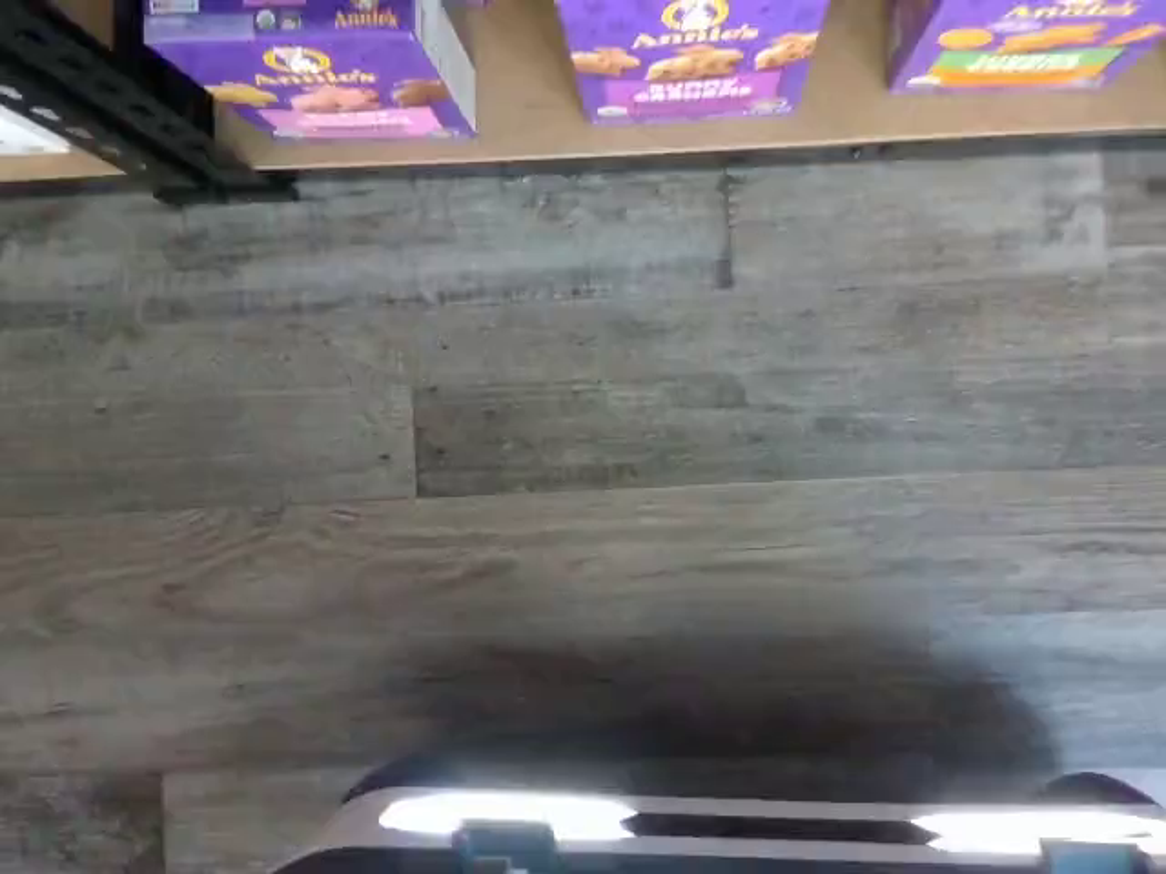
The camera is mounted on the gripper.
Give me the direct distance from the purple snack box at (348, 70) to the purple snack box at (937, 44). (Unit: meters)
approx. 0.33 m

